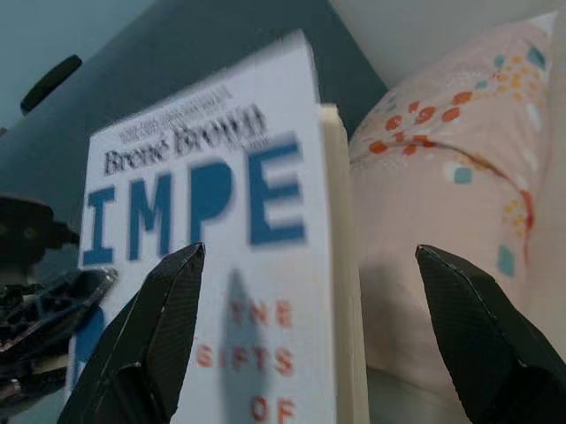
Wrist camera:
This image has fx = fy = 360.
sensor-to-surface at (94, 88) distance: 21.1 in
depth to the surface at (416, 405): 16.9 in
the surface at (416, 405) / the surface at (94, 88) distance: 23.9 in
